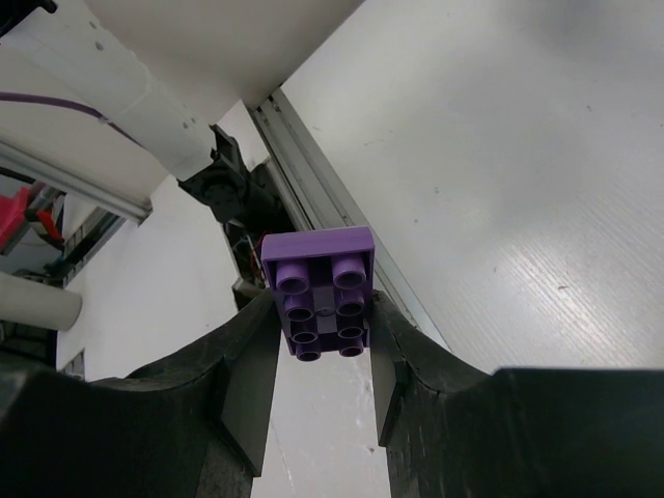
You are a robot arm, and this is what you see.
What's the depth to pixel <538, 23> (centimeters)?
The distance from the camera to pixel <538, 23> is 45.0 centimetres.
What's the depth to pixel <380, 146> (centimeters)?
The distance from the camera to pixel <380, 146> is 51.8 centimetres.
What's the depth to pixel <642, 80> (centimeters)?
The distance from the camera to pixel <642, 80> is 36.3 centimetres.
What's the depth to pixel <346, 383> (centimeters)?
The distance from the camera to pixel <346, 383> is 41.4 centimetres.
